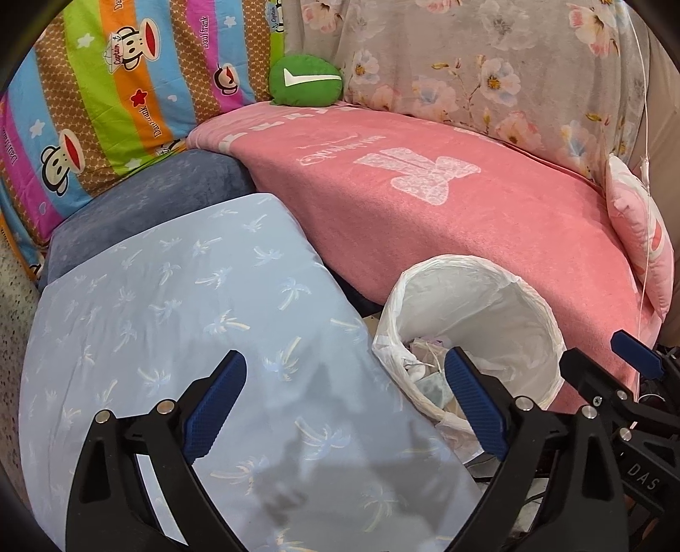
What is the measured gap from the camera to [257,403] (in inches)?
8.80

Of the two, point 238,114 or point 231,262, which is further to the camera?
point 238,114

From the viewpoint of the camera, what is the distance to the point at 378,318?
0.580 metres

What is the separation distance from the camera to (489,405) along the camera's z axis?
7.0 centimetres

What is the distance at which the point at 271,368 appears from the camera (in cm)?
25.1

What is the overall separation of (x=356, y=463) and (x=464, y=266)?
29.1 cm

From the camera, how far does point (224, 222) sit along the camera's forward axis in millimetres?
430

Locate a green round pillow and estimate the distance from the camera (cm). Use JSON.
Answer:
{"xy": [306, 85], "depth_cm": 93.7}

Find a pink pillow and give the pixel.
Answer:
[641, 238]

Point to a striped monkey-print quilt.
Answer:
[106,94]

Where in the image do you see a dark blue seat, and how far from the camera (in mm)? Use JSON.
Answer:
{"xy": [140, 204], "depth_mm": 533}

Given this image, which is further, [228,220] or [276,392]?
[228,220]

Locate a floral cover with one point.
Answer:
(488, 68)

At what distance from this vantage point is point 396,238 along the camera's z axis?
0.434 metres

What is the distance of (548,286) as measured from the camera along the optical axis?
0.294 metres

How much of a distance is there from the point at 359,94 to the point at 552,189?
91.0 centimetres

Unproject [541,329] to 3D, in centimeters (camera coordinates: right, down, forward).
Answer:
(27.2, 7.3, 28.4)

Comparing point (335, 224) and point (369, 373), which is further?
point (335, 224)

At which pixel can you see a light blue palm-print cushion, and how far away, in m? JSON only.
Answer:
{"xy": [179, 323], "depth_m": 0.281}

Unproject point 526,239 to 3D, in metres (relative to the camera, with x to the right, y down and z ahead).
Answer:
(0.300, -0.063, 0.355)

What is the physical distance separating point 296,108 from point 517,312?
108.0 cm

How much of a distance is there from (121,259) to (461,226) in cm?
60.4

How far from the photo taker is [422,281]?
1.160 ft
